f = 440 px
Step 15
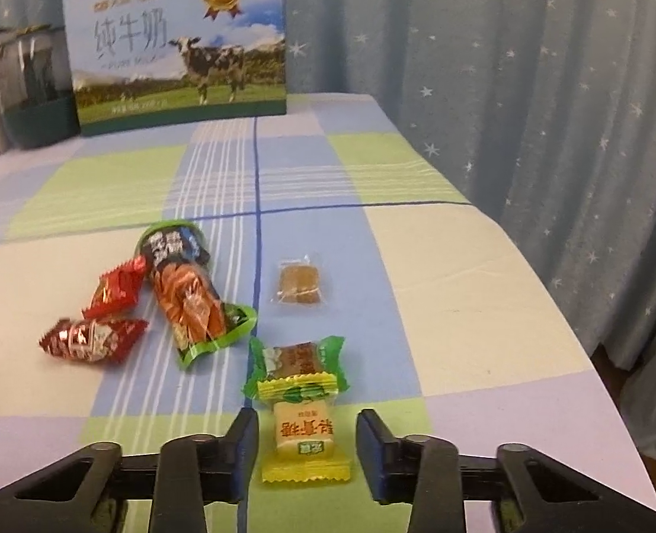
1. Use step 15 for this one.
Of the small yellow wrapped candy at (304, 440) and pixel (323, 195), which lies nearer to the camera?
the small yellow wrapped candy at (304, 440)
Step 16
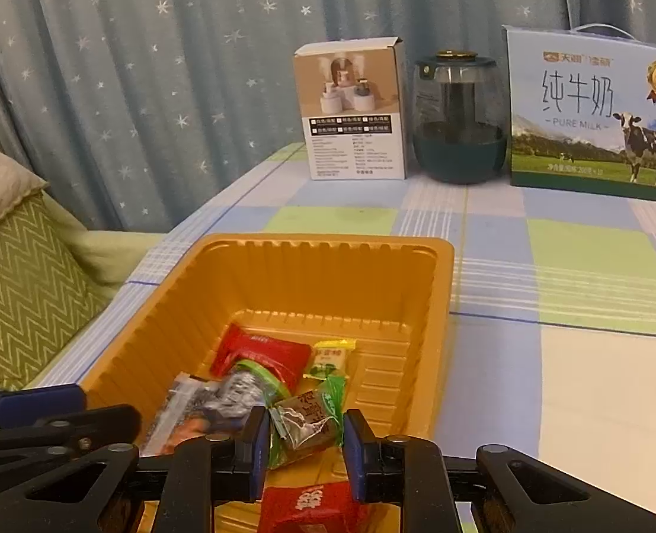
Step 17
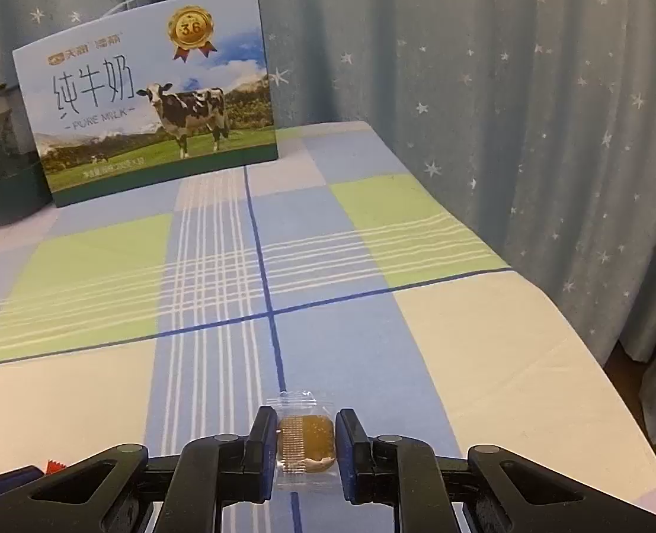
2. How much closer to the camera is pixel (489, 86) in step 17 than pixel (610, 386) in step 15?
46.8 centimetres
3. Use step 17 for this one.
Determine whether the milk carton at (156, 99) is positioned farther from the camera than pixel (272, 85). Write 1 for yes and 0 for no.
0
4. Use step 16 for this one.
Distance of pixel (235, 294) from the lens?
39.1 centimetres
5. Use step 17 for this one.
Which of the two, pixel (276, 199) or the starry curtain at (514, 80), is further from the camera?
the starry curtain at (514, 80)
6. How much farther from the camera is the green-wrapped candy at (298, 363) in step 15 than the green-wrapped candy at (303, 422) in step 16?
4.5 centimetres
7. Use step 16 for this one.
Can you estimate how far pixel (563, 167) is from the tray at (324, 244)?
35.7 centimetres
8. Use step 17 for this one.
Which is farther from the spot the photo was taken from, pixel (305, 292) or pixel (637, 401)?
pixel (637, 401)
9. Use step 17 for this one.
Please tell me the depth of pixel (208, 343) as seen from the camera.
25.2 centimetres
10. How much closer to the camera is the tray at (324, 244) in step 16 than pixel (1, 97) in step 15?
10.1 centimetres
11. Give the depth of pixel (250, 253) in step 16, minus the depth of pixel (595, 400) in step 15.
19.2 centimetres
